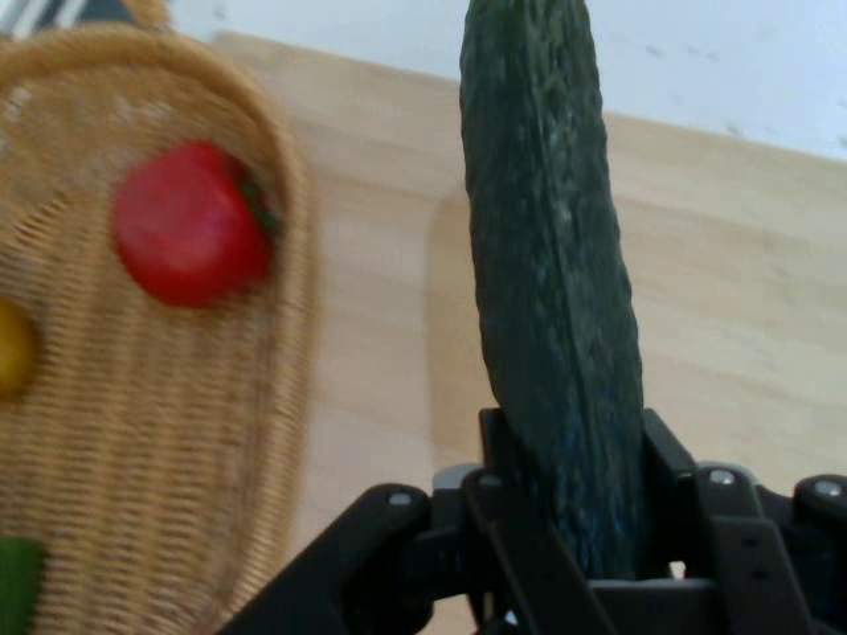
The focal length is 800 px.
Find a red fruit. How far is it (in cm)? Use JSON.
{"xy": [192, 244], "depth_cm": 34.3}
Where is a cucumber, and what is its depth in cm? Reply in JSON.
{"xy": [553, 291], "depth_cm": 15.4}
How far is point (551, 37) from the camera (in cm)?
16.6
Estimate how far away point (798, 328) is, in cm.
35.5
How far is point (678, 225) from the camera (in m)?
0.39
